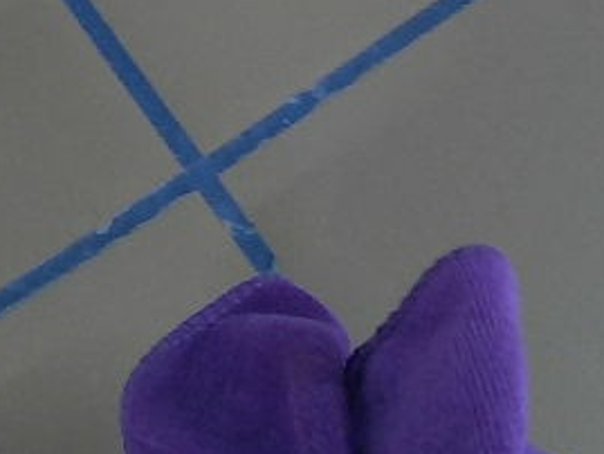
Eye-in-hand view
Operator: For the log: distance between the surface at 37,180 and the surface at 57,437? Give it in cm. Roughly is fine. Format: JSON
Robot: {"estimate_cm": 10}
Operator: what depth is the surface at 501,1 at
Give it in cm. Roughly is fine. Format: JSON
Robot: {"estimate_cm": 46}
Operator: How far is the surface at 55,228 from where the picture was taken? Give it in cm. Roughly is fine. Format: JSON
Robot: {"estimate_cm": 42}
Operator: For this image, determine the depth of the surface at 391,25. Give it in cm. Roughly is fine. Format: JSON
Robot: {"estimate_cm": 45}
